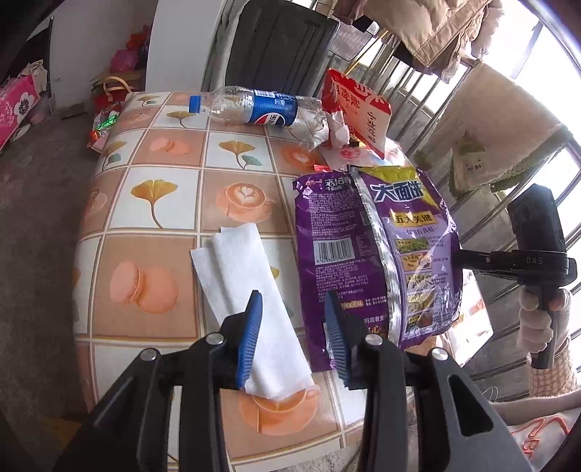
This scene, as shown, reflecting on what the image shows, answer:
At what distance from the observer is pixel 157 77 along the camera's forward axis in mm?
672

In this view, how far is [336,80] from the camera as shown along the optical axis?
0.283 metres

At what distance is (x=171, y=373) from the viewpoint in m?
0.065

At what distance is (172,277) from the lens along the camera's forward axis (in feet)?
0.540

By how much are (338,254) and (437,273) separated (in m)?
0.099

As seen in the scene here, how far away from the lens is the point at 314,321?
0.176 metres

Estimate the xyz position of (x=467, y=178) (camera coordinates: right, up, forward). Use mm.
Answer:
(720, 269, 664)

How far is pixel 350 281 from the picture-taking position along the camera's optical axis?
0.593 ft

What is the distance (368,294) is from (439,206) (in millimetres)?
137

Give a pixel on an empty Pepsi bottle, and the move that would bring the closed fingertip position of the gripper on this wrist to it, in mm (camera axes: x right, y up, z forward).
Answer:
[254, 107], offset (-55, 247, 166)

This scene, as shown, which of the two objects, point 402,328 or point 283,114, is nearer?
point 402,328

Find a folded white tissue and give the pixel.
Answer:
[251, 287]

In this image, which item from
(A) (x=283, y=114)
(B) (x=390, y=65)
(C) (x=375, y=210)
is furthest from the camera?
(B) (x=390, y=65)

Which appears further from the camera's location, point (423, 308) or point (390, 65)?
point (390, 65)

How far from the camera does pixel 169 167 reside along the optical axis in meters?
0.230

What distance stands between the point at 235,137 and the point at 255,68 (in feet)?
2.719

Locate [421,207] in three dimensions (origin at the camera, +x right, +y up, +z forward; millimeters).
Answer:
(139, 39, 206)

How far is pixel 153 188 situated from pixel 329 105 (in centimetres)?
26.5

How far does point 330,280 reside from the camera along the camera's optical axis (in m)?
0.186
